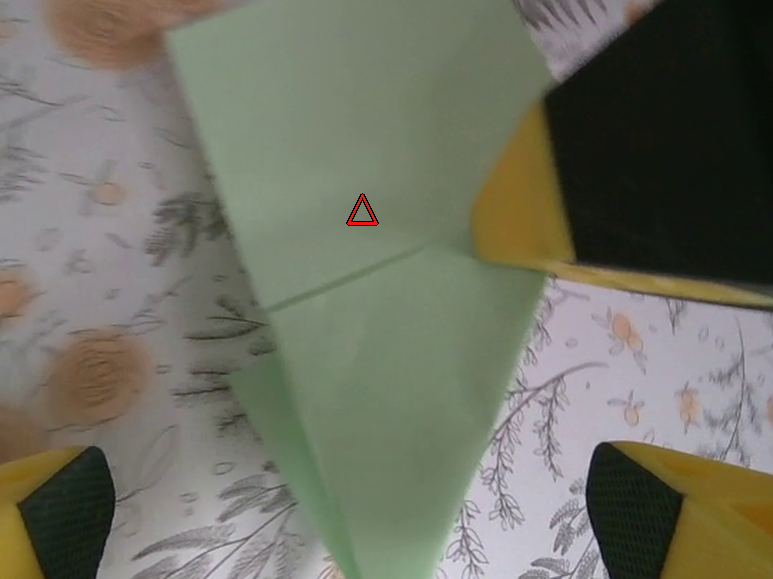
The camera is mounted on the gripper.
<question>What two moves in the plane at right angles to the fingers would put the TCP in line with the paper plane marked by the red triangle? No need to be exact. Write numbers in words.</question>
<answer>five millimetres right and sixteen millimetres up</answer>
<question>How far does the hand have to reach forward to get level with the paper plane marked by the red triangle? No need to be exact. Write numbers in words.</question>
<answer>eighty-five millimetres</answer>
